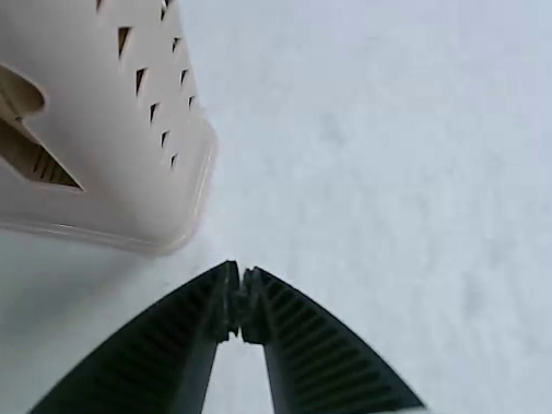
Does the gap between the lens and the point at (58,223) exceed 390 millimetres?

no

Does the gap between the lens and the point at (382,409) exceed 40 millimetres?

yes

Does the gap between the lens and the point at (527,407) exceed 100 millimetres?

yes

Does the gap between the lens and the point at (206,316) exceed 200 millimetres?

no

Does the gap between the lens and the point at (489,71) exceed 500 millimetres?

no

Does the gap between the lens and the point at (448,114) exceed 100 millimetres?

yes

